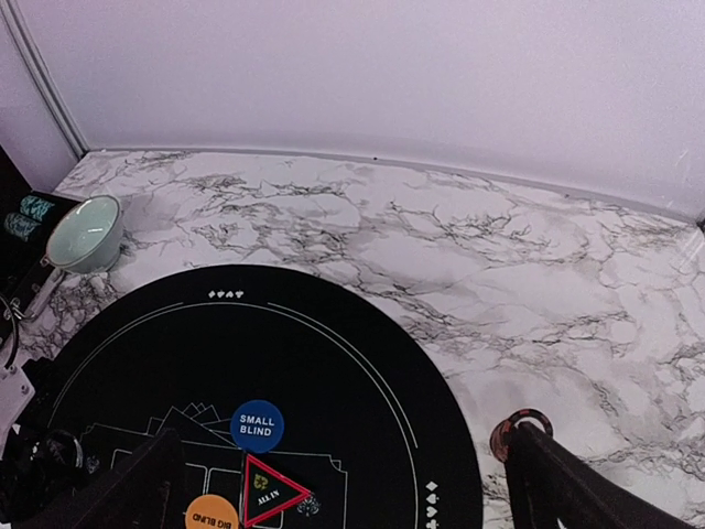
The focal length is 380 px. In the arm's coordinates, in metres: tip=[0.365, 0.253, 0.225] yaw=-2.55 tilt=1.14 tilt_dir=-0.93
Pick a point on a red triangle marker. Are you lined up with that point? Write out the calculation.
Red triangle marker: at (272, 493)
Spot straight below the gripper: (371, 498)
Offset right in the image ≈ -0.079 m
Offset up in the image ≈ 0.004 m
Image right, in the arm's axes = (cos(yaw), sin(yaw)) = (cos(-2.55), sin(-2.55)) = (-0.830, -0.558)
Image up, in the arm's axes = (-sin(yaw), cos(yaw)) = (0.558, -0.830)
Move = offset right × image right + offset up × image up = -0.079 × (-0.830, -0.558) + 0.004 × (0.558, -0.830) = (0.068, 0.041) m
Target = tip + move = (0.365, 0.253) + (0.068, 0.041) = (0.433, 0.294) m
Distance to move = √(0.068² + 0.041²) = 0.079 m
Lined up (within 0.02 m)? 0.079 ≥ 0.02, so no
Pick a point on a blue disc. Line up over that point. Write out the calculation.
Blue disc: at (258, 421)
Spot straight below the gripper: (371, 498)
Offset right in the image ≈ -0.095 m
Offset up in the image ≈ 0.066 m
Image right, in the arm's axes = (cos(yaw), sin(yaw)) = (cos(-2.55), sin(-2.55)) = (-0.830, -0.558)
Image up, in the arm's axes = (-sin(yaw), cos(yaw)) = (0.558, -0.830)
Move = offset right × image right + offset up × image up = -0.095 × (-0.830, -0.558) + 0.066 × (0.558, -0.830) = (0.116, -0.002) m
Target = tip + move = (0.365, 0.253) + (0.116, -0.002) = (0.481, 0.251) m
Distance to move = √(0.116² + (-0.002)²) = 0.116 m
Already lined up (within 0.02 m)? 0.116 ≥ 0.02, so no
